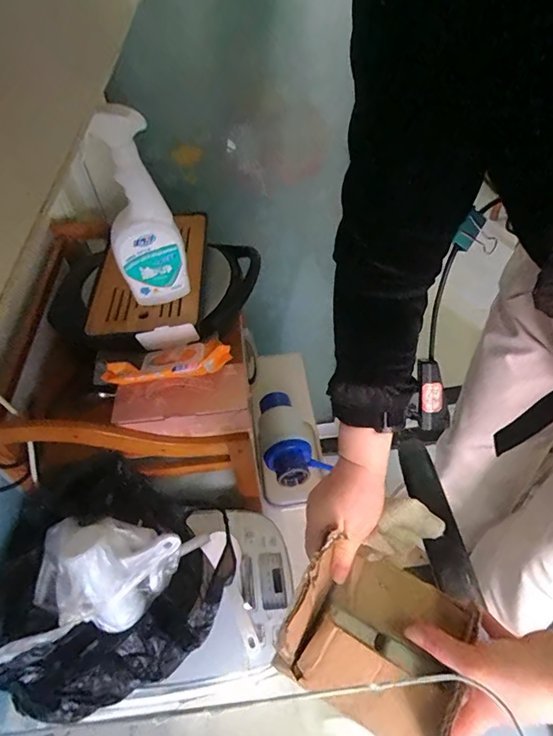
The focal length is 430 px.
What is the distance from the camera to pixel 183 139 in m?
0.99

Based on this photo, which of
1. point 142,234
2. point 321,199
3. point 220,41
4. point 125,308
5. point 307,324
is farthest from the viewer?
point 307,324

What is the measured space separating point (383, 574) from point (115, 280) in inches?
23.88

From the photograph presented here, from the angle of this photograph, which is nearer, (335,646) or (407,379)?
(335,646)

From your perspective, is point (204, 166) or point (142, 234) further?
point (204, 166)

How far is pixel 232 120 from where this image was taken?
110.1 centimetres

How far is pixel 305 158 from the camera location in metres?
1.33

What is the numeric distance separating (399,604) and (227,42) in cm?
114.8

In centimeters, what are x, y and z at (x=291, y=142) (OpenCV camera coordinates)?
(4.5, -66.8, 127.8)

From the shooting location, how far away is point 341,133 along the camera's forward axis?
1.12 meters

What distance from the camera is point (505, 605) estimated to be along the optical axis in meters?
0.69

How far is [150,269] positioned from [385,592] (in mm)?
523

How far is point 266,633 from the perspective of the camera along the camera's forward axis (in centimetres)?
65.6

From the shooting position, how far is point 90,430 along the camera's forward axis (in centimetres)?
61.0

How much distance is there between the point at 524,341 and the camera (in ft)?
1.73

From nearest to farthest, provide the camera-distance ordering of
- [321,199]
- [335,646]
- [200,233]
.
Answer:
1. [335,646]
2. [200,233]
3. [321,199]

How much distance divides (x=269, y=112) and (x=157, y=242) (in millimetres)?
776

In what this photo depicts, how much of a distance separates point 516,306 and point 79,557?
2.007 ft

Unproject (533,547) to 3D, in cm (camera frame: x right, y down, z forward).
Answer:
(34.4, 24.1, 57.7)

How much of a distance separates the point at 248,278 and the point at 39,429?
408 millimetres

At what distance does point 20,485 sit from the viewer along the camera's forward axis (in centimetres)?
64.6

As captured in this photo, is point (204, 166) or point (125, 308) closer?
point (125, 308)

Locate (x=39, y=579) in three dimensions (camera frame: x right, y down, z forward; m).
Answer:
(-0.342, 0.304, 0.622)
